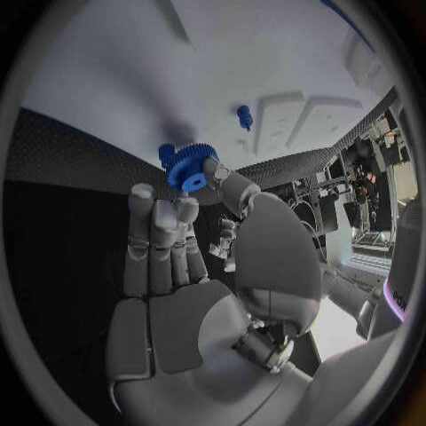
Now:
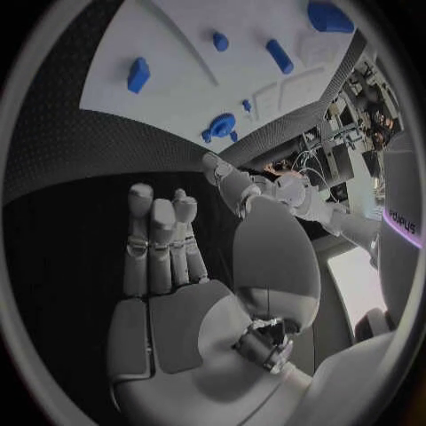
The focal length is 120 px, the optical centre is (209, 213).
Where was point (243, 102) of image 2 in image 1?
[240, 110]
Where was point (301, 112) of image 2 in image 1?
[307, 156]
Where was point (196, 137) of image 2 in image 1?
[153, 154]
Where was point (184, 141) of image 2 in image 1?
[133, 157]
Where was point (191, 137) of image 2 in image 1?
[143, 152]
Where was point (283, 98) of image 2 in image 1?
[300, 127]
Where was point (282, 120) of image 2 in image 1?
[283, 161]
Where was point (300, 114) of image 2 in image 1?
[304, 159]
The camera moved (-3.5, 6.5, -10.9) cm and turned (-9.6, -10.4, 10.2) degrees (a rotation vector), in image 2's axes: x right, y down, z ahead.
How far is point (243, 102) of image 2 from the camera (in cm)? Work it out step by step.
In image 1: (240, 110)
Lens distortion: too large to triangulate
Depth by eye ≈ 19.3 cm
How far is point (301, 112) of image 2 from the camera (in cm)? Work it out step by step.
In image 1: (307, 156)
Lens distortion: too large to triangulate
Depth by eye ≈ 28.2 cm
